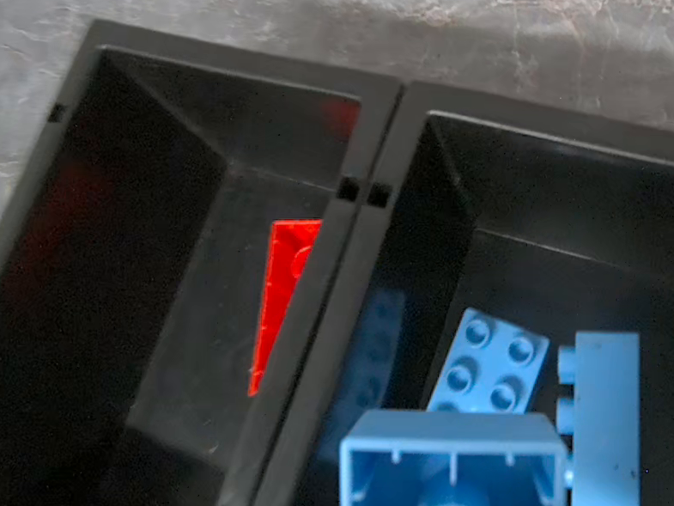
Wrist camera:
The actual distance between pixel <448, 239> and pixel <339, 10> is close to 6 in.
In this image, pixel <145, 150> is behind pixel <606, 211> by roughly 3 in.
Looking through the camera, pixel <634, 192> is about 6 in away.
